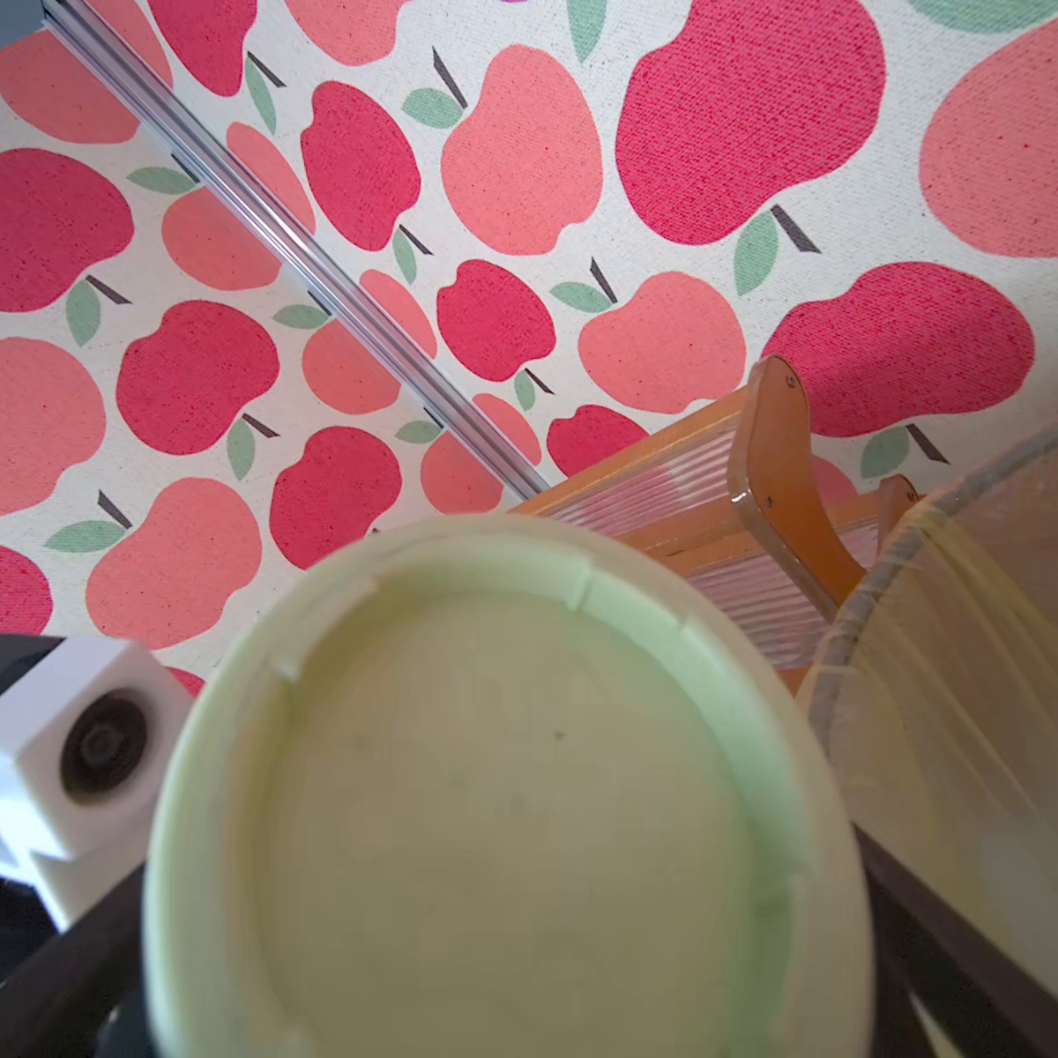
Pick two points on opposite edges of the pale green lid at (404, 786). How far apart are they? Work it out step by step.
Physical span ≈ 7.8 cm
Edges: (164, 786), (832, 786)
Span in the image = 832 − 164 = 668 px
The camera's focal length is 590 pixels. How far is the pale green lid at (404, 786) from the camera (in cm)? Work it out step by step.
Depth = focal length × physical span / span in the image = 590 × 7.8 / 668 = 6.9 cm
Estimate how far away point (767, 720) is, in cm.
7.5
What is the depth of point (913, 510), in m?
0.232
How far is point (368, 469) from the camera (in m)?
0.790
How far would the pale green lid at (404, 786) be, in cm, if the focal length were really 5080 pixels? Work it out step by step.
Depth = focal length × physical span / span in the image = 5080 × 7.8 / 668 = 59.3 cm
